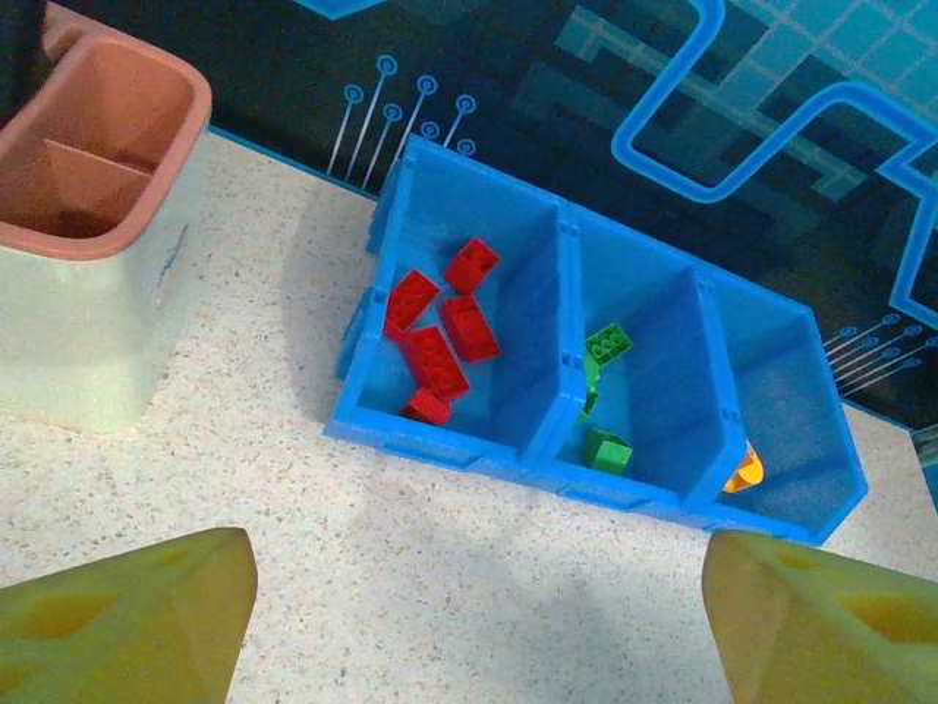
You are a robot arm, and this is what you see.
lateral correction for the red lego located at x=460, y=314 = Left.
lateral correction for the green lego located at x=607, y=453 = Right.
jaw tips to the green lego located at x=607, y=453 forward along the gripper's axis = 33.8 cm.
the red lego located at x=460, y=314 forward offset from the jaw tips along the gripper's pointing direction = 40.3 cm.
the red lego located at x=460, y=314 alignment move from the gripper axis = Left 1.6 cm; down 13.1 cm.
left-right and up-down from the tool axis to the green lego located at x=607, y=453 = Right 11.3 cm; down 23.3 cm.
